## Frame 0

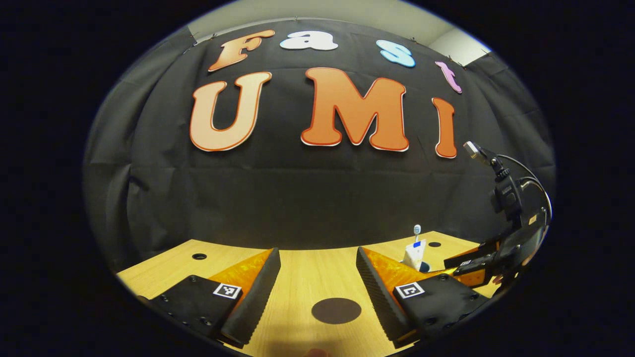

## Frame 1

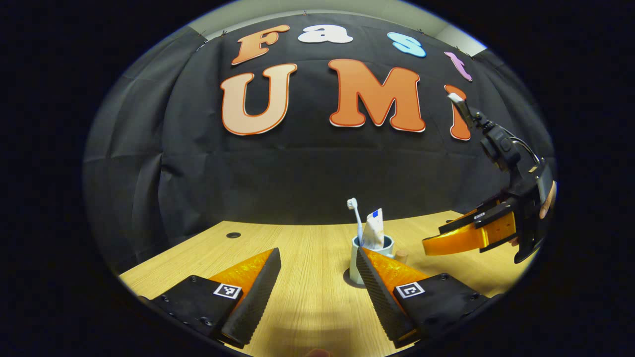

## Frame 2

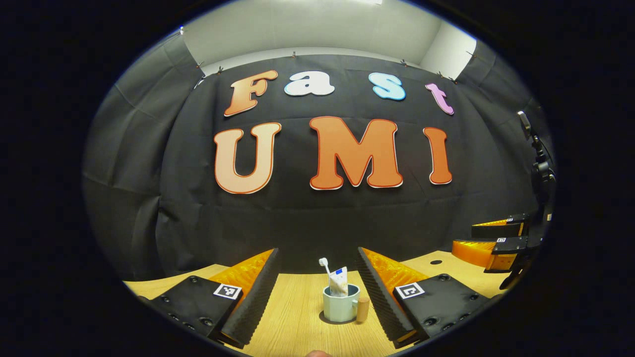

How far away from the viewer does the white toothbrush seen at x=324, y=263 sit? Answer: 314 mm
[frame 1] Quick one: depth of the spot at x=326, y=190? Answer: 560 mm
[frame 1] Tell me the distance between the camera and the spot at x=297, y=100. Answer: 465 mm
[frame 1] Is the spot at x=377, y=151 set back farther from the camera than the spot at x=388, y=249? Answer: yes
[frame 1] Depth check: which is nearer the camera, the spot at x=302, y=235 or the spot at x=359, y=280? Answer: the spot at x=359, y=280
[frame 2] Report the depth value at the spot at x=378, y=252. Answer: 566 mm
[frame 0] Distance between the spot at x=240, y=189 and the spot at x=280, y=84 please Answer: 411 mm
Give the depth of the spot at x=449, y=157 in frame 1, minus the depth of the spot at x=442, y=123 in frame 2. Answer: -109 mm
